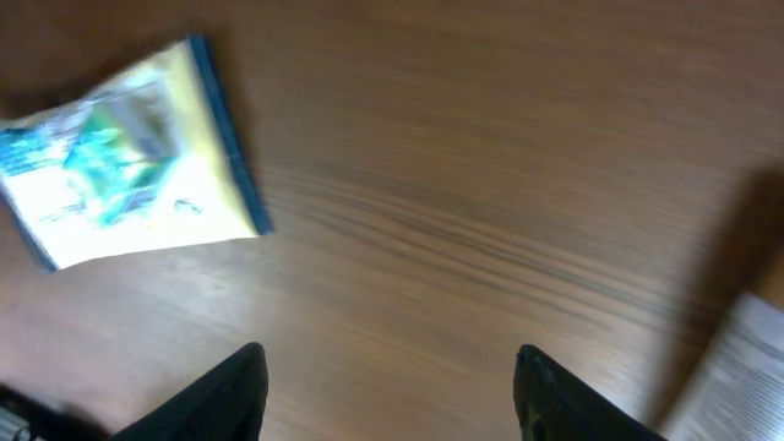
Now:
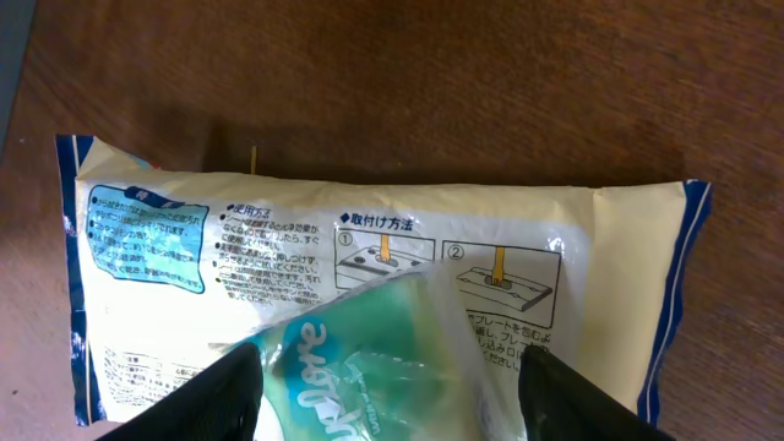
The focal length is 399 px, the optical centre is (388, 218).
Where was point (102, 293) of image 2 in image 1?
[17, 189]
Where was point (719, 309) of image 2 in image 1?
[234, 80]
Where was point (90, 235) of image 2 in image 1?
out of view
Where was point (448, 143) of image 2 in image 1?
[135, 56]
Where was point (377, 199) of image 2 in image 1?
[100, 87]
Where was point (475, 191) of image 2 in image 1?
[128, 69]
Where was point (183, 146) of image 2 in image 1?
[32, 111]
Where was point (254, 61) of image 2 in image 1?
[43, 50]
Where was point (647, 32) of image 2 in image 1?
out of view
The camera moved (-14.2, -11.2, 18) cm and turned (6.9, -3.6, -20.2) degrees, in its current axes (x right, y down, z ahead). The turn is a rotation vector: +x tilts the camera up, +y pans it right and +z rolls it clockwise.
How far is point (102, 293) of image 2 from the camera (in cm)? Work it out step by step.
Match in image 1: (17, 189)
Lens distortion: small
With the camera's turn undone = (17, 189) rotated by (-6.9, 3.6, 20.2) degrees = (89, 123)
Disparity in y = 123 - 293 = -170 px
Pixels from centre = 123 - 218 = -95 px
Depth = (focal length * move down - pixels from centre * move ahead) / disparity = (399 * (-11.2) - (-95) * 18) / (-170) = (-4468.8 - (-1710)) / (-170) = -2758.8 / (-170) = 16.2 cm
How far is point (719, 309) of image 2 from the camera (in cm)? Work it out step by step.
Match in image 1: (234, 80)
Lens distortion: small
With the camera's turn undone = (234, 80) rotated by (-6.9, 3.6, 20.2) degrees = (312, 96)
Disparity in x = 312 - 719 = -407 px
Pixels from centre = 312 - 388 = -76 px
Depth = (focal length * move right - pixels from centre * move ahead) / disparity = (399 * (-14.2) - (-76) * 18) / (-407) = (-5665.8 - (-1368)) / (-407) = -4297.8 / (-407) = 10.6 cm
